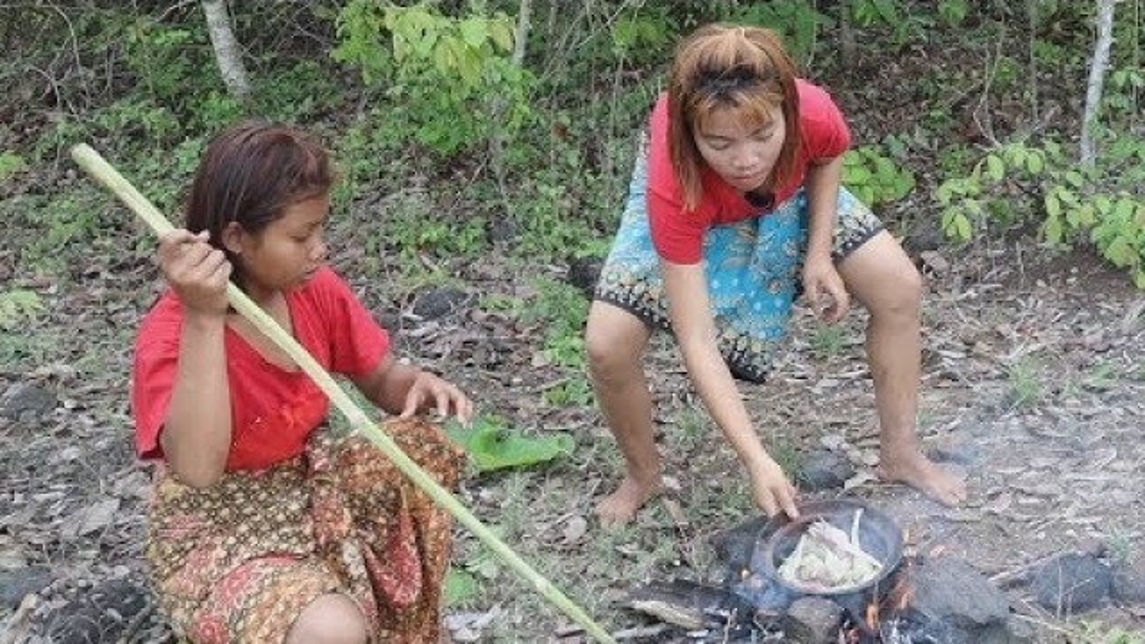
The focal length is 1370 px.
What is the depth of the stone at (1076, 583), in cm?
322.1
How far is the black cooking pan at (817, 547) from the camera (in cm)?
314.8
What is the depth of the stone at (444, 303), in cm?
510.9
